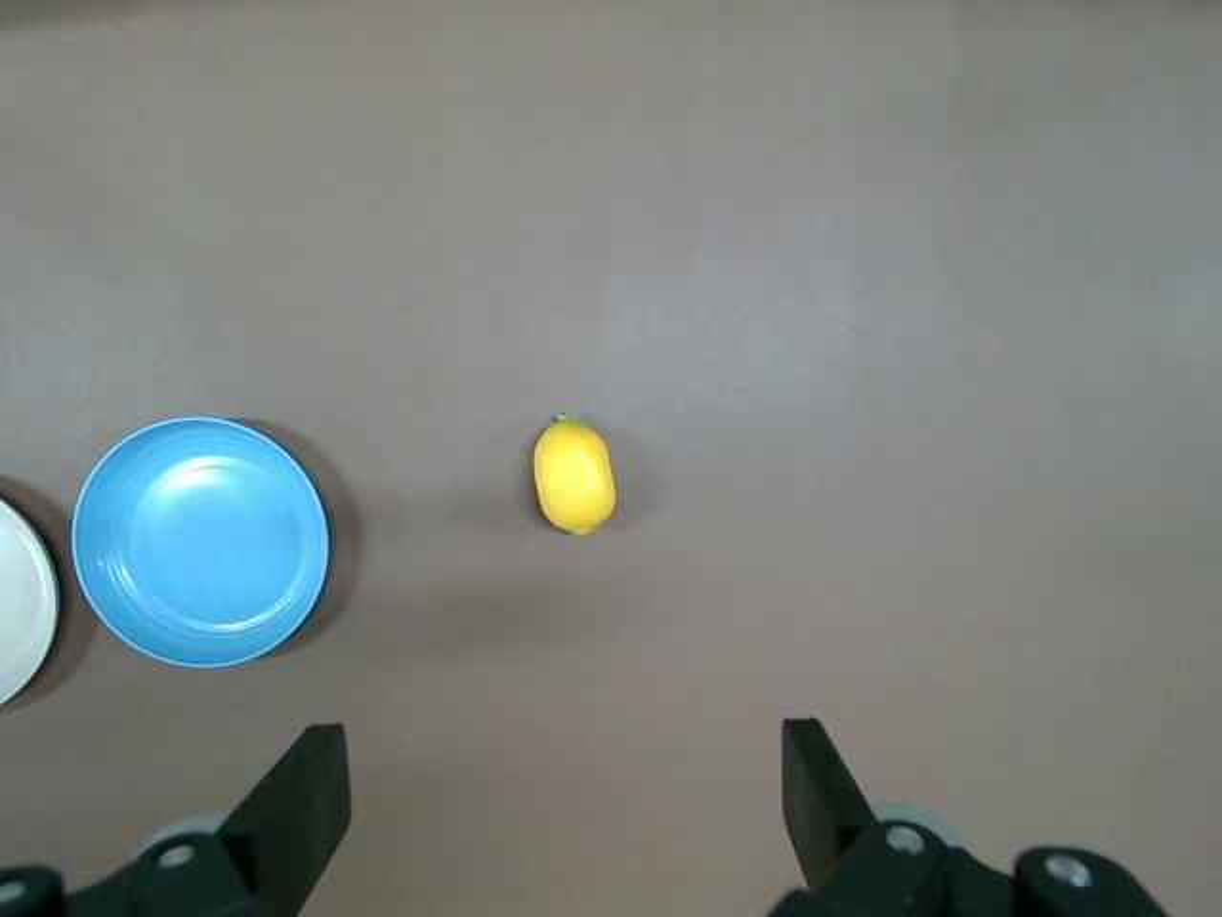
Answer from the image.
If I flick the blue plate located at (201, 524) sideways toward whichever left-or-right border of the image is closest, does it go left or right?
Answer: left
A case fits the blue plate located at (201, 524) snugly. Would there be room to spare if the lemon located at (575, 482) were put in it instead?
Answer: yes
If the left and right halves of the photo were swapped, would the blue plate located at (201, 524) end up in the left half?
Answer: no
